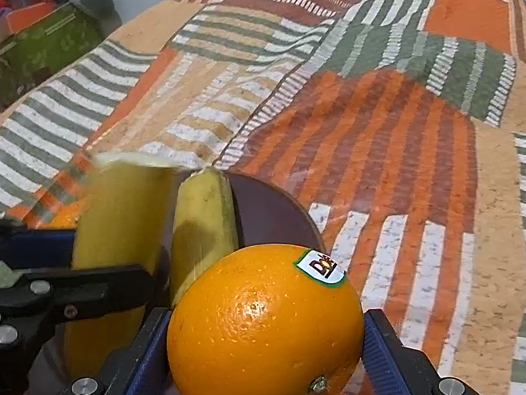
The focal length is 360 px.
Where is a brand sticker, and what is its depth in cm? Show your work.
Pixel: (312, 264)
Opposite edges: (303, 255), (341, 282)
Span in the image = sqrt((341 - 303)^2 + (282 - 255)^2) = 47 px
True span: about 1.4 cm
Depth = focal length * true span / span in the image = 360 * 1.4 / 47 = 10.7 cm
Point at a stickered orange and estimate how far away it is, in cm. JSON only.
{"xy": [267, 330], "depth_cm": 9.1}
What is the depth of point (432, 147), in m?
0.237
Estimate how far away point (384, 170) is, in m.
0.228
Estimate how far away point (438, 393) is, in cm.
7.1
